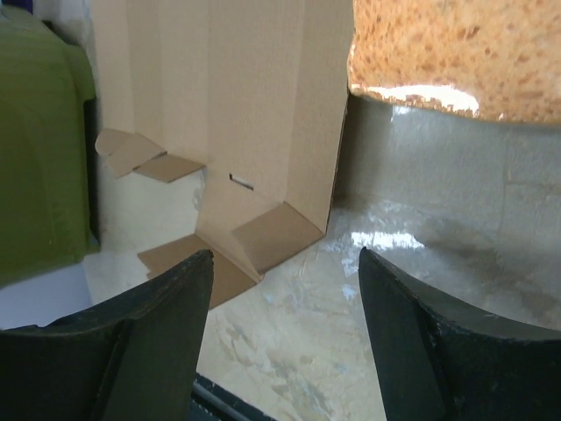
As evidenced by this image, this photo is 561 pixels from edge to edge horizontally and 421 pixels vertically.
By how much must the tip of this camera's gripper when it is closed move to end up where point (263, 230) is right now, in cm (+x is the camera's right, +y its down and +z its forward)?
(-1.1, -1.0, 3.5)

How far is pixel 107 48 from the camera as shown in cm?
36.8

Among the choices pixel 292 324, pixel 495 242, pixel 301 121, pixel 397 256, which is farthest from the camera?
pixel 292 324

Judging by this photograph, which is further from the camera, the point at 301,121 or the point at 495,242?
the point at 301,121

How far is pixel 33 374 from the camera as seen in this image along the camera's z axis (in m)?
0.050

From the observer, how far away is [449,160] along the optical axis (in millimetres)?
140

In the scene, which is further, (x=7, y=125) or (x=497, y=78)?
(x=7, y=125)

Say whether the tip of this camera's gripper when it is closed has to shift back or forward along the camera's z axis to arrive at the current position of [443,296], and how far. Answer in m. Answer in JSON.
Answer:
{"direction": "back", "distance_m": 0.056}

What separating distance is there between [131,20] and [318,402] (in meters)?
0.359

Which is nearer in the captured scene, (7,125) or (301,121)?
(301,121)

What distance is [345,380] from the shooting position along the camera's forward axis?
210 millimetres

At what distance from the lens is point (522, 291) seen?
130mm

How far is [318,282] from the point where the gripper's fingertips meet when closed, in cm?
6.8

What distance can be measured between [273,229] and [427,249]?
7.7 centimetres

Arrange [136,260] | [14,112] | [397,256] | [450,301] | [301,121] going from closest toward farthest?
[450,301], [397,256], [301,121], [14,112], [136,260]

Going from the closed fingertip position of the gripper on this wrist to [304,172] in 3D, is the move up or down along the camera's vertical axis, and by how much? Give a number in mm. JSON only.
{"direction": "up", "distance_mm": 43}

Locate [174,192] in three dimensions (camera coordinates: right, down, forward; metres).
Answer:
(-0.105, -0.022, 0.322)

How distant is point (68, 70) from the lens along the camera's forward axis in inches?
15.53

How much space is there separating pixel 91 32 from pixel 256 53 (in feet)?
0.985

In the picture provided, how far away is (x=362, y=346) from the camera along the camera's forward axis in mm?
195

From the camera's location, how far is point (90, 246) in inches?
21.08

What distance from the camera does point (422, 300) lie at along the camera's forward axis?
90 mm

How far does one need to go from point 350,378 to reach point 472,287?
0.334 ft

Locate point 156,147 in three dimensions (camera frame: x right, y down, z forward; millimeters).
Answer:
(-123, -64, 323)

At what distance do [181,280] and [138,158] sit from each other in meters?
0.236

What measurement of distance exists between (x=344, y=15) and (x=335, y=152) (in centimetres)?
6.4

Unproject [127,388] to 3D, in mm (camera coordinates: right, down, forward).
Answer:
(-34, 36, 72)
